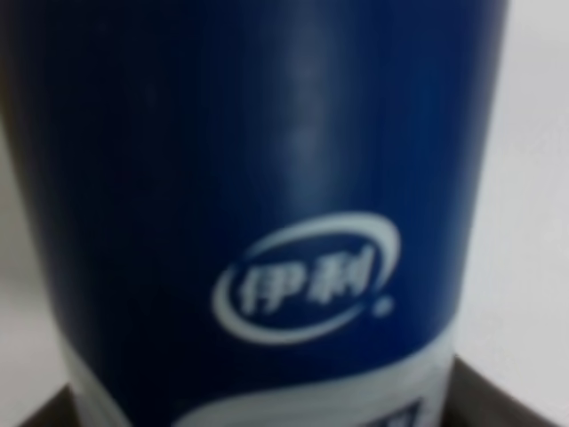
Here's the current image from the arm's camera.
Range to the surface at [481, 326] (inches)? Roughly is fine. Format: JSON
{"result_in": 6}
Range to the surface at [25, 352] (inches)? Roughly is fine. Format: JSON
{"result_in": 5}
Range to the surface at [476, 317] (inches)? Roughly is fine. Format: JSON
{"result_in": 6}
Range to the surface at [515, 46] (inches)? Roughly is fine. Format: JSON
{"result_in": 5}
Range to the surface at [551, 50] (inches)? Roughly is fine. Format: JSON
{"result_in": 5}
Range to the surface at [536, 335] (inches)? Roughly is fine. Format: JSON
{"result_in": 6}
